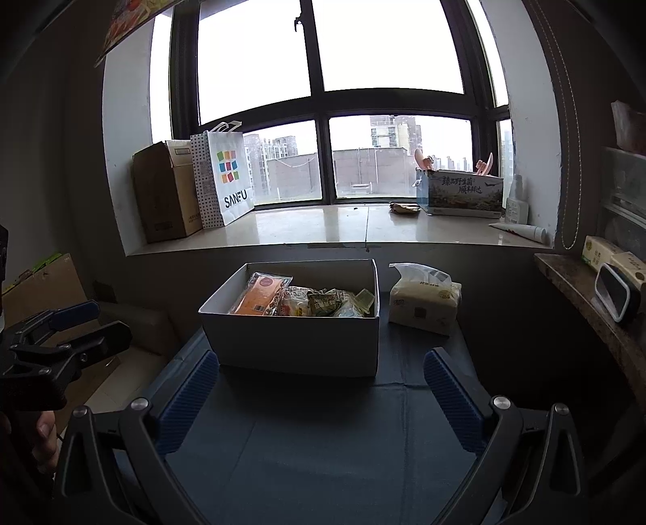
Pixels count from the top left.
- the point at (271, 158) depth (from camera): 42.8 in.
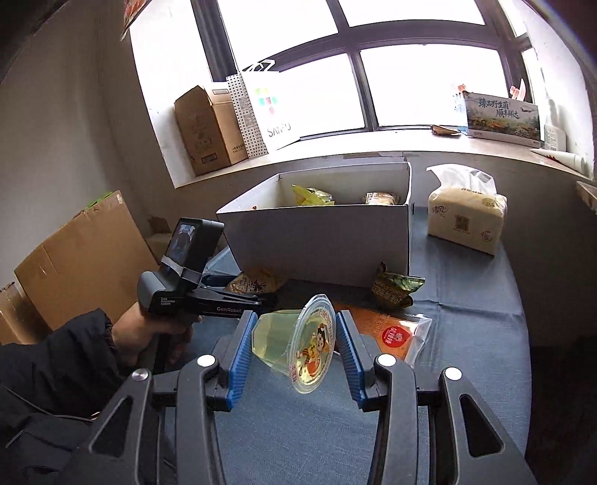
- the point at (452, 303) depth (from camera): 9.1 in.
